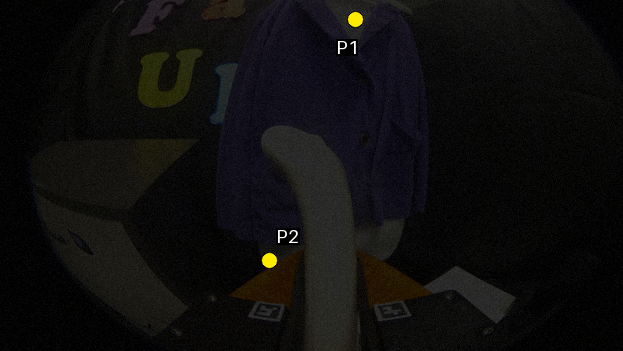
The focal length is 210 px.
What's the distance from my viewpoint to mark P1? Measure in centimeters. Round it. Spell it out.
Thirty centimetres.
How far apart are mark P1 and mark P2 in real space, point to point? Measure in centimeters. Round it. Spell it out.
Fifty-nine centimetres.
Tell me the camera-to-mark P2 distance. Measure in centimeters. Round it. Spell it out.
Thirty-nine centimetres.
